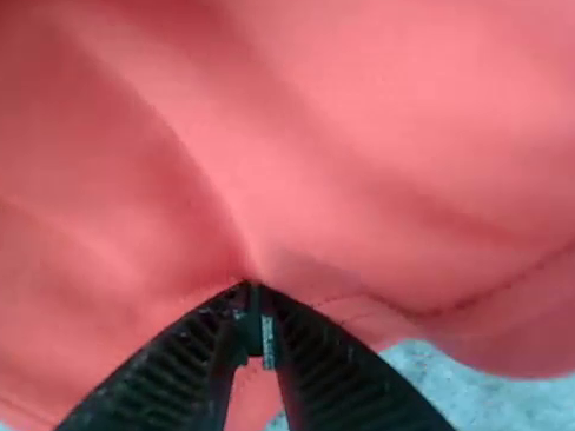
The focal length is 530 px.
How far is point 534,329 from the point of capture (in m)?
0.126

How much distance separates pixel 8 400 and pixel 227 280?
0.237 ft

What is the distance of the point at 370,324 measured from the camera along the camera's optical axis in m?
0.133

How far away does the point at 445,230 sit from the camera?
123mm

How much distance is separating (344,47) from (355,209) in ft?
0.119

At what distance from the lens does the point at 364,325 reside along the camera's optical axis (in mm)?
133

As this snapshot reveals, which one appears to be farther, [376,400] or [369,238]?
[369,238]

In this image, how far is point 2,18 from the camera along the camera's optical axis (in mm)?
116

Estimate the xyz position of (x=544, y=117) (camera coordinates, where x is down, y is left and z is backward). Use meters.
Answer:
(-0.020, -0.053, -0.110)

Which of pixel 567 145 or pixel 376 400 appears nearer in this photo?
pixel 376 400

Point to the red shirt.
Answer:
[282,104]

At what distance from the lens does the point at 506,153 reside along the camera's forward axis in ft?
0.373

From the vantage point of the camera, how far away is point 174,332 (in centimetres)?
10.9

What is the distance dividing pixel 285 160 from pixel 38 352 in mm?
87

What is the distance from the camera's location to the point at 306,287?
135mm

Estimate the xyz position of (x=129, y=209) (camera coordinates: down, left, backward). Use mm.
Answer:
(-2, 40, -136)

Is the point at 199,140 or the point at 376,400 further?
the point at 199,140
